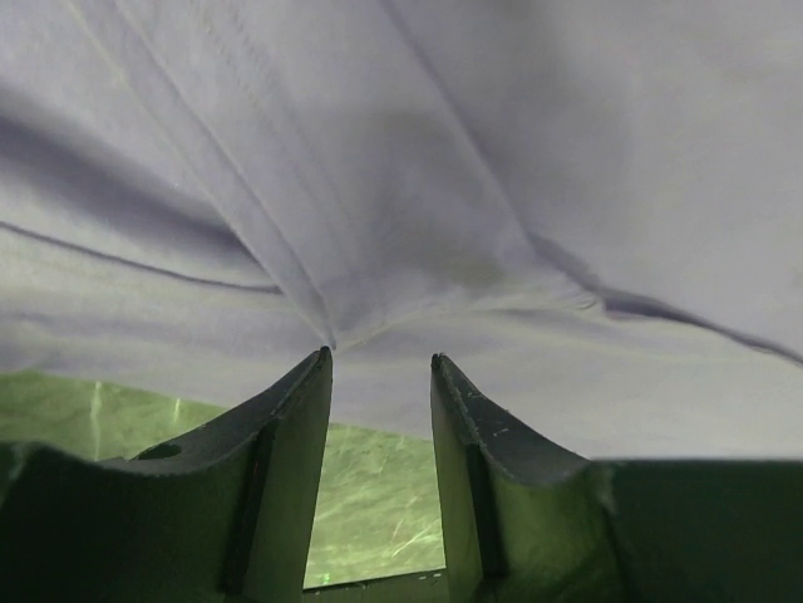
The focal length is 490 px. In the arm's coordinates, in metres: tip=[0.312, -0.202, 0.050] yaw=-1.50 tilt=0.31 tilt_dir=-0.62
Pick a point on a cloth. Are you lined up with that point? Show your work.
Cloth: pixel (249, 182)
Going straight down, the gripper lands at: (362, 284)
Error right in the picture: about -0.034 m
Error up in the picture: about 0.044 m
Picture right, in the arm's axes = (cos(yaw), sin(yaw)) = (cos(-1.50), sin(-1.50)) = (0.071, -0.997)
Picture up, in the arm's axes = (-sin(yaw), cos(yaw)) = (0.997, 0.071)
Move = error right * picture right + error up * picture up = -0.034 * (0.071, -0.997) + 0.044 * (0.997, 0.071) = (0.041, 0.037) m
Goal = tip + move = (0.312, -0.202) + (0.041, 0.037) = (0.353, -0.165) m
Distance to move = sqrt(0.041^2 + 0.037^2) = 0.055 m
Lined up (within 0.02 m)? 0.055 >= 0.02, so no
